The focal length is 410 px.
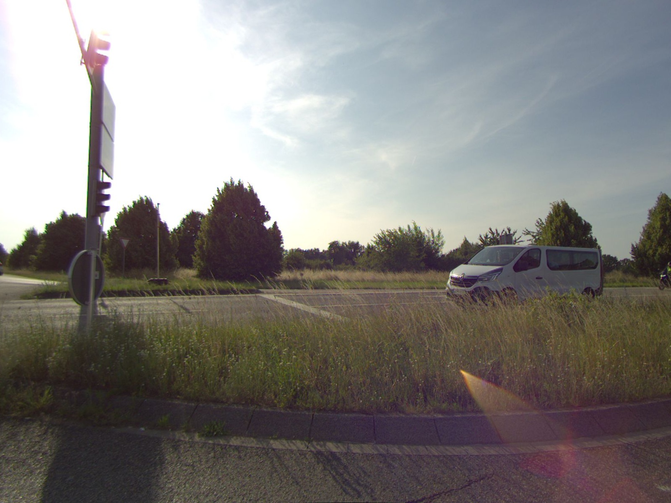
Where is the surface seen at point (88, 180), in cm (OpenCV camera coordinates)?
(-782, -218, 1347)

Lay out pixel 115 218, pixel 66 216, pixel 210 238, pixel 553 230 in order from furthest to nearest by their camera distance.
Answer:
pixel 66 216 > pixel 115 218 > pixel 553 230 > pixel 210 238

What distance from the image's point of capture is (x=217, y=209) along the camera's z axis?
31.6 meters

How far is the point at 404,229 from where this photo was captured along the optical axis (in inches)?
2124

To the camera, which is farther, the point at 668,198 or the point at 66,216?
the point at 66,216

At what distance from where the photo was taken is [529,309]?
755cm

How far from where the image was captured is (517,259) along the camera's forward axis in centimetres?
1156

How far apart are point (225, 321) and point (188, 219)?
5344 centimetres

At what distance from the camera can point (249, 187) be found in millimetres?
33638

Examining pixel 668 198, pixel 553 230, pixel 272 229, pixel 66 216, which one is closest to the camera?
pixel 272 229

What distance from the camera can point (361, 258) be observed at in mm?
55613

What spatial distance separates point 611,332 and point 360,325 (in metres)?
3.53

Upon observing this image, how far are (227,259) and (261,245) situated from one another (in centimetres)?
273

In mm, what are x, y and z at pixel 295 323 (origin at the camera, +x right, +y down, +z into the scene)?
(-550, 953, 5704)

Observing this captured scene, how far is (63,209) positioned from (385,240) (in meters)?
39.2

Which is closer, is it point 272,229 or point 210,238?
point 210,238

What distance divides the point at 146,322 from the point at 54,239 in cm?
5366

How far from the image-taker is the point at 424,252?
53017 mm

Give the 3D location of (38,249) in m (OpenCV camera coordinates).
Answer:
(-35.86, -0.27, 51.40)

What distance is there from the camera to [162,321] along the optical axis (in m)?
4.82

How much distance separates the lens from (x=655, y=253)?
143ft

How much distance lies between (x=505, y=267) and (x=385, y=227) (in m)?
35.5

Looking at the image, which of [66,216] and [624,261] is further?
[66,216]
